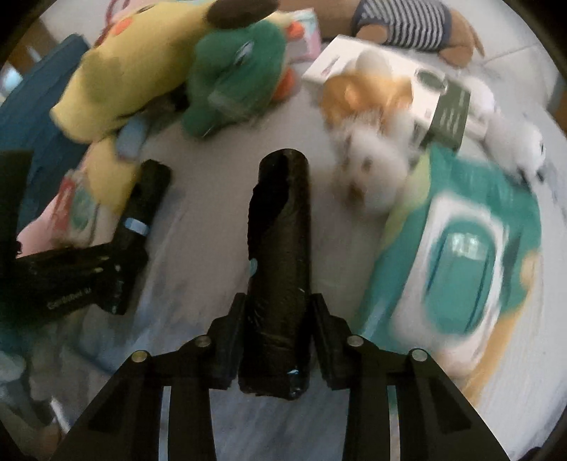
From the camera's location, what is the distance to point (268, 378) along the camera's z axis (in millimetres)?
84

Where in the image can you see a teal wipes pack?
[460,255]

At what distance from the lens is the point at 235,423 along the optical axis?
112 mm

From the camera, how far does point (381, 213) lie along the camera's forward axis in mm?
132

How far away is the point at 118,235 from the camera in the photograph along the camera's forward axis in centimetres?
16.1

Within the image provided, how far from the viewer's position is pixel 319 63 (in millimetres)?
142

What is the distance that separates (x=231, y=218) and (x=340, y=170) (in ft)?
0.30

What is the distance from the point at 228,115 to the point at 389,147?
6.36 inches

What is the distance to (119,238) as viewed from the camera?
0.528ft

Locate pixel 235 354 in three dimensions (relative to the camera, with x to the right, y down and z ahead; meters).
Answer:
(-0.017, 0.044, 0.077)

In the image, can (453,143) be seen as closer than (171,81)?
Yes

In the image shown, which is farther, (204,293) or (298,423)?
(204,293)

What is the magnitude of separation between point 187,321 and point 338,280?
11.3 centimetres

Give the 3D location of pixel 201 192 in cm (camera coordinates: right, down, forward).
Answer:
(-7.1, -4.6, 18.5)

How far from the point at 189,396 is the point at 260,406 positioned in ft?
0.31

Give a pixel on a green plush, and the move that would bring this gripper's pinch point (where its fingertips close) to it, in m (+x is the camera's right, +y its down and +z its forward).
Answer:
(234,71), offset (-0.038, -0.174, 0.004)

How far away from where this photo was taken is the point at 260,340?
3.61 inches

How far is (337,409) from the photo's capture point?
103mm

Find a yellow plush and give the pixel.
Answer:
(134,71)

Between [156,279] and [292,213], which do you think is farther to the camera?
[156,279]

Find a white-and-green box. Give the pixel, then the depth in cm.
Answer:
(425, 92), 11.5 cm
